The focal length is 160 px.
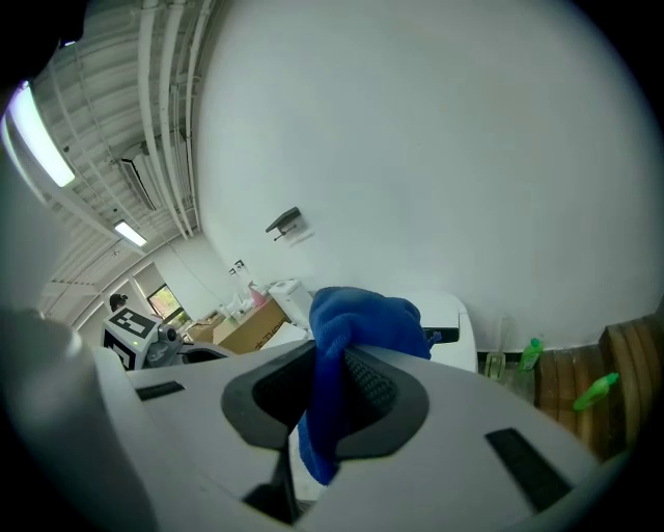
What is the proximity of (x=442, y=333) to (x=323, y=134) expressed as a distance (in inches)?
31.37

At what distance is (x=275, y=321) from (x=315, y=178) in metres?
1.073

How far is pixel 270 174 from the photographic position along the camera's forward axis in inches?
31.02

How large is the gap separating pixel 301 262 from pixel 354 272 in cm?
44.1

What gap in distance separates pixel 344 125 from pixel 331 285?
0.852 metres

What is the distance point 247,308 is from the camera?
1.302 meters

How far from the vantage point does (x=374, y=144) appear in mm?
424

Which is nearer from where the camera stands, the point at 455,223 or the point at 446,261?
the point at 455,223

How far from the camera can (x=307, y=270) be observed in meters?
1.109

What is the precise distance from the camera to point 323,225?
0.770 metres

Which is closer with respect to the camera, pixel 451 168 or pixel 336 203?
pixel 451 168

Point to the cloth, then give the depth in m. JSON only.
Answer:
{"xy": [351, 324], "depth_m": 0.099}

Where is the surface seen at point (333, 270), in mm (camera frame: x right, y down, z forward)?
(17, 35, 920)

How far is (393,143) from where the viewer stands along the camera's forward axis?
388 millimetres

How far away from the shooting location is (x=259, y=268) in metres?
1.813

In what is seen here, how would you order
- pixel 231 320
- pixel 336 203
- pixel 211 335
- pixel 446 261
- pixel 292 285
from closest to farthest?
1. pixel 446 261
2. pixel 336 203
3. pixel 292 285
4. pixel 231 320
5. pixel 211 335

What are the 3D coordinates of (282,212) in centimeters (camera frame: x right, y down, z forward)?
(-29.4, -32.1, 91.3)

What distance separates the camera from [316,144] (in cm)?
53.7
